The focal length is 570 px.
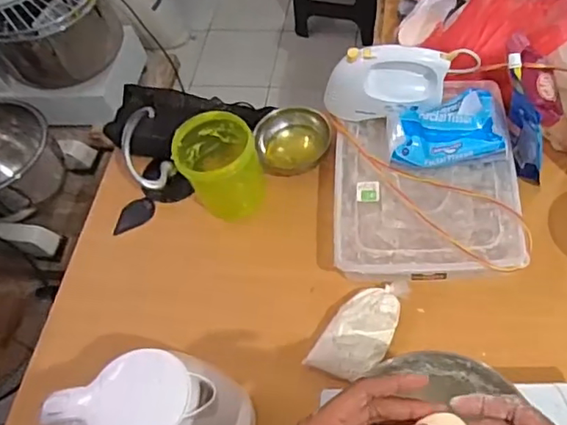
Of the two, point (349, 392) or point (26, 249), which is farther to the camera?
point (26, 249)

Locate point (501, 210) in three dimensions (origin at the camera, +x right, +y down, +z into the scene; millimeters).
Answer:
(330, -2, 820)

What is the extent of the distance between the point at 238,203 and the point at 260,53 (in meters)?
1.340

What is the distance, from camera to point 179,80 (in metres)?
2.095

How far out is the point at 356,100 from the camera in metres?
0.903

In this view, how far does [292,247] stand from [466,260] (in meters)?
0.282

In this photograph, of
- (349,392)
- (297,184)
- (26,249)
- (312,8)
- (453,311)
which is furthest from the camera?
(312,8)

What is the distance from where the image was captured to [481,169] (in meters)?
0.864

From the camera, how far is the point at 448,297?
824 mm

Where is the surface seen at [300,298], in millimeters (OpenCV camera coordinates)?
(29, 130, 881)

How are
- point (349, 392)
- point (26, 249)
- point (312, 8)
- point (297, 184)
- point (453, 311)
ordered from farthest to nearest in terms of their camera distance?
point (312, 8) > point (26, 249) > point (297, 184) > point (453, 311) > point (349, 392)

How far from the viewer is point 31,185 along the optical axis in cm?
166.6

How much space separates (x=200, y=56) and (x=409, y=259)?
156.1 centimetres

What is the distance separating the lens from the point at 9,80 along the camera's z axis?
1.738 m

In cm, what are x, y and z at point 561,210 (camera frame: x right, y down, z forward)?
(45.2, -0.2, 86.3)

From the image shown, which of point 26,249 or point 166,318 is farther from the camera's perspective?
point 26,249

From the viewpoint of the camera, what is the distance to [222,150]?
1.038m

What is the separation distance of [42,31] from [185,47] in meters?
0.559

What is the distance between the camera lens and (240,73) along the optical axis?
2.114 metres

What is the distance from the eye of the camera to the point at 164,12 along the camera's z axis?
213.0cm

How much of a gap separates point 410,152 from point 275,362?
36.6cm

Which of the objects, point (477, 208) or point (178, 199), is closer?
point (477, 208)

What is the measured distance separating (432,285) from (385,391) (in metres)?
0.445
